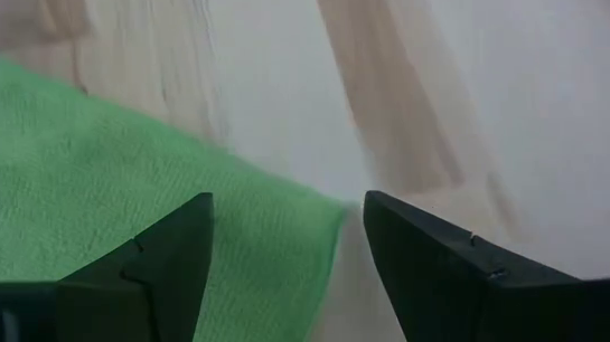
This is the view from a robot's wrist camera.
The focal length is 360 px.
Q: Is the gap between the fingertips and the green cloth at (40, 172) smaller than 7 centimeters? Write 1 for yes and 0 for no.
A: 0
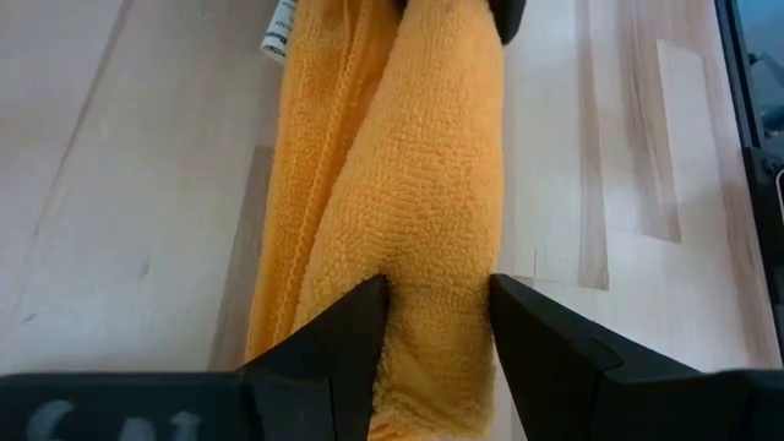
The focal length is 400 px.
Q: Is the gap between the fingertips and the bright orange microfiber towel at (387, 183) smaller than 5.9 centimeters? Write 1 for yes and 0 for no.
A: 1
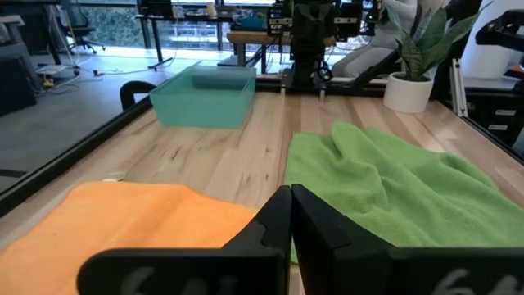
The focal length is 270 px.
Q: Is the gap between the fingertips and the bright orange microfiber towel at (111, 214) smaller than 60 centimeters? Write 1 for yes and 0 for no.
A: 1
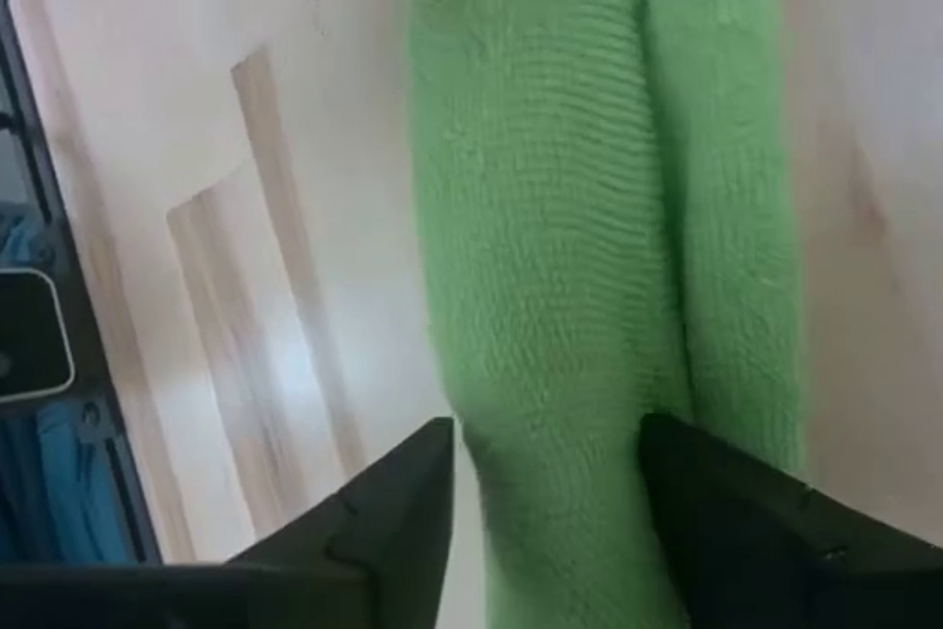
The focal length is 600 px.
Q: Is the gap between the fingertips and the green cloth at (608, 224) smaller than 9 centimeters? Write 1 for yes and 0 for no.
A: 1
